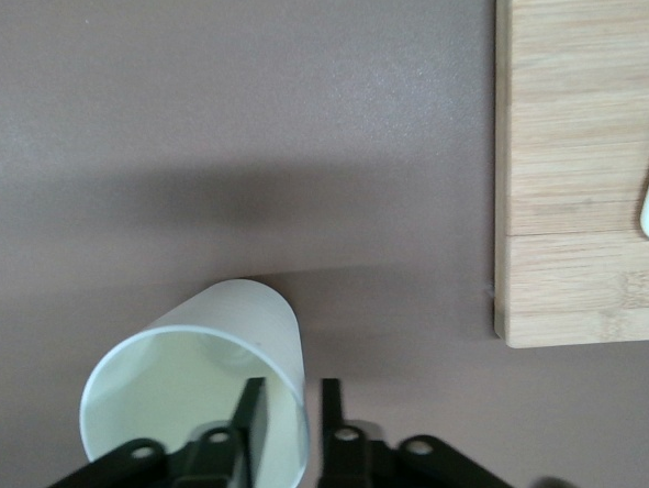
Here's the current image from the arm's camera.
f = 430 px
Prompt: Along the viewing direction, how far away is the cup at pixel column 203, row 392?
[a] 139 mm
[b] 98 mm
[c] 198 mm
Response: [c]

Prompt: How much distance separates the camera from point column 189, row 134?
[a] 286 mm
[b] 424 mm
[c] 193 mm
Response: [c]

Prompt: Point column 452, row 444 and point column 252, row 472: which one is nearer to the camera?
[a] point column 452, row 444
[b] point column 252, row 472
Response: [b]

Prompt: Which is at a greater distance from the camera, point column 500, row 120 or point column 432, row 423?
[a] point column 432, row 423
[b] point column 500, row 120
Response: [a]

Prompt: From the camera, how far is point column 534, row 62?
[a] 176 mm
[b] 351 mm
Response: [a]

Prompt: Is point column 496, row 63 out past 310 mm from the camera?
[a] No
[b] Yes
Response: [a]

